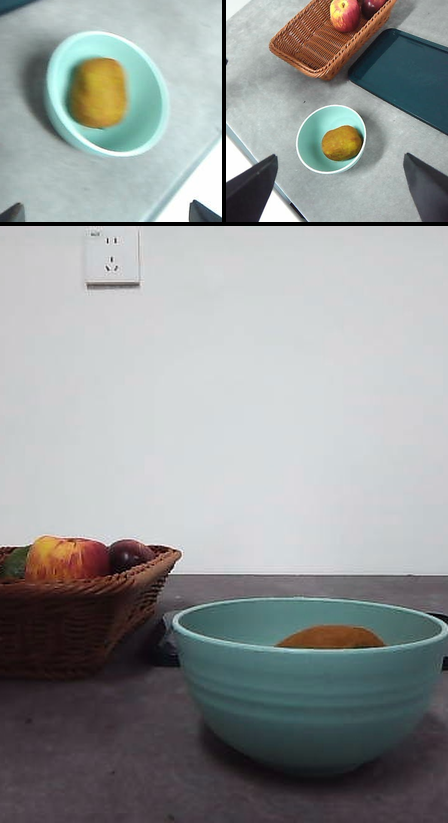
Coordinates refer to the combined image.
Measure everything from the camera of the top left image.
the golden oval fruit at [98, 92] distance from viewpoint:
31.6 centimetres.
width of the golden oval fruit at [98, 92]:
5.5 centimetres.
